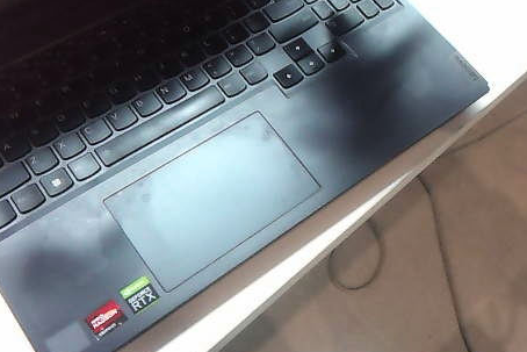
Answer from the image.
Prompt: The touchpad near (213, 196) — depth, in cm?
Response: 35.0 cm

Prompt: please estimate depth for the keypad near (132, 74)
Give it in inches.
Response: 14.9 in

